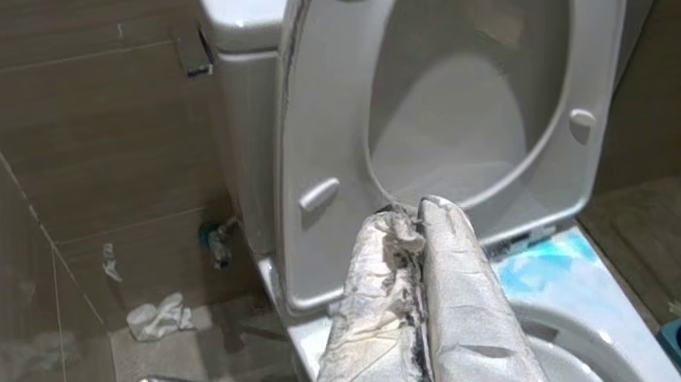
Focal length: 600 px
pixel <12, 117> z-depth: 83.2 cm.
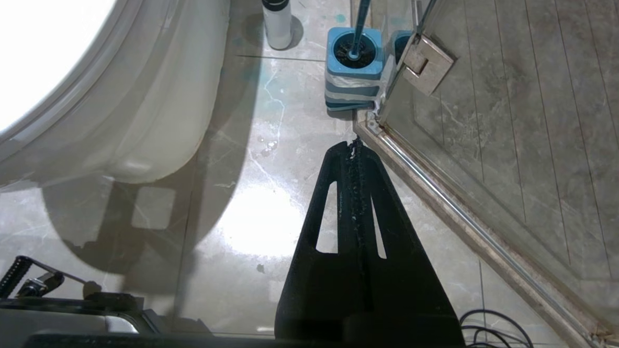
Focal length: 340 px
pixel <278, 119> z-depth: 72.2 cm.
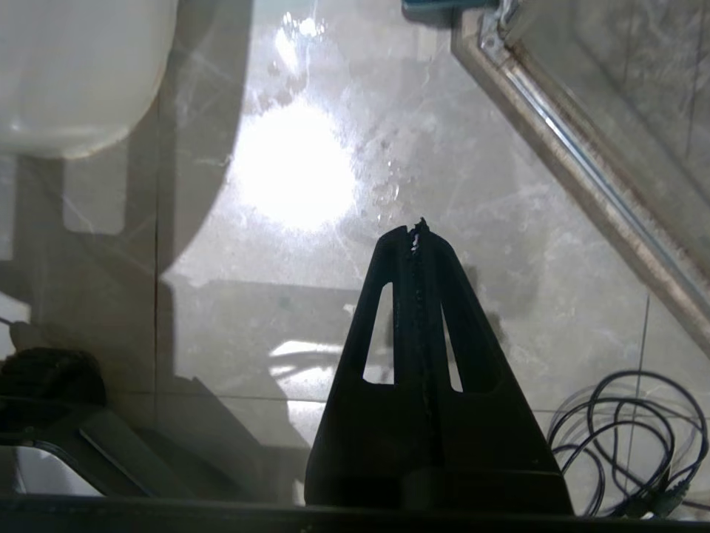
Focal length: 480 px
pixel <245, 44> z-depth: 52.2 cm.
